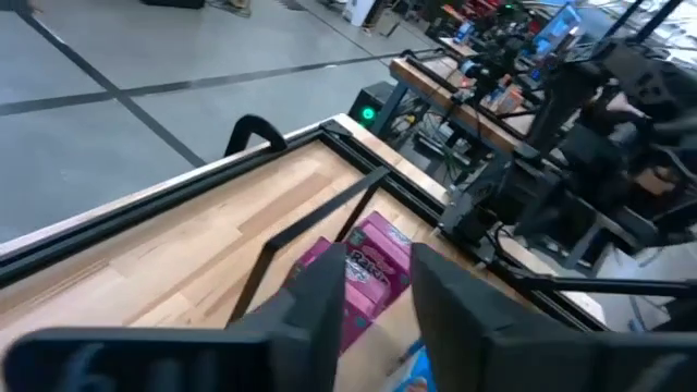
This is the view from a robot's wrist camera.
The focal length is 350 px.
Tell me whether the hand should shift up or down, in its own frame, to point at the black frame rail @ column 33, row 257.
down
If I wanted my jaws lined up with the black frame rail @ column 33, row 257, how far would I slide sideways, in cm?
31.0 centimetres left
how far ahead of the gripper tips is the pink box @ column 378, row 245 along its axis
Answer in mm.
approx. 197 millimetres
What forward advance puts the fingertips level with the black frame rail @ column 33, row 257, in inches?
approx. 7.6 inches
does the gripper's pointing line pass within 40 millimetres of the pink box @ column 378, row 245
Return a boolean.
false
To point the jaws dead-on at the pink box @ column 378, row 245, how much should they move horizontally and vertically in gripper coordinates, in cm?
1.5 centimetres right and 9.7 centimetres down
